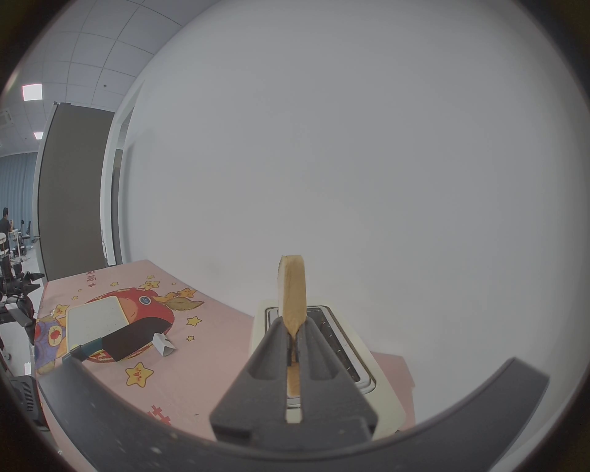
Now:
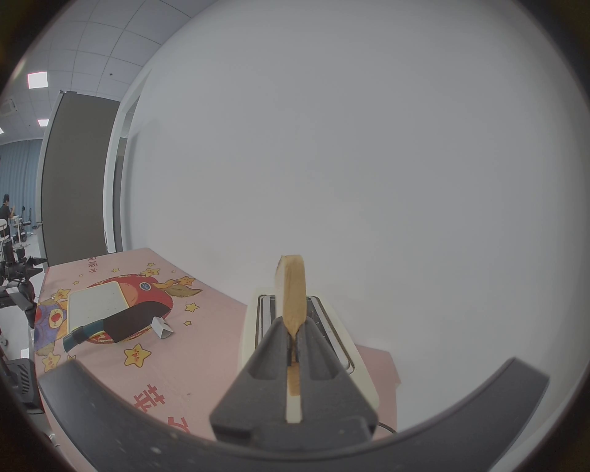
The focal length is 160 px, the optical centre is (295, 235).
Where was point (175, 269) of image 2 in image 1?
[175, 281]
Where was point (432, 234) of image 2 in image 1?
[441, 232]
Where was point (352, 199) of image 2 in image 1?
[357, 200]
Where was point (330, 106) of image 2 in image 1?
[328, 106]
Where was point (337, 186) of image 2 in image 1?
[341, 187]
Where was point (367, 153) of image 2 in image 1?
[369, 152]
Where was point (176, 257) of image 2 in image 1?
[176, 268]
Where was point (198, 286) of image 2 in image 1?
[200, 298]
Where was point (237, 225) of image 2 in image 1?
[238, 233]
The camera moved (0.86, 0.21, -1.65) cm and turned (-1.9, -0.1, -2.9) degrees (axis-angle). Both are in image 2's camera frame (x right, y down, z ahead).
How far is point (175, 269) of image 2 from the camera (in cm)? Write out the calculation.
Match in image 1: (175, 281)
Lens distortion: too large to triangulate
Depth by eye ≈ 55.5 cm
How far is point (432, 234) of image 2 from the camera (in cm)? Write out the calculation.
Match in image 1: (441, 232)
Lens distortion: too large to triangulate
Depth by eye ≈ 24.5 cm
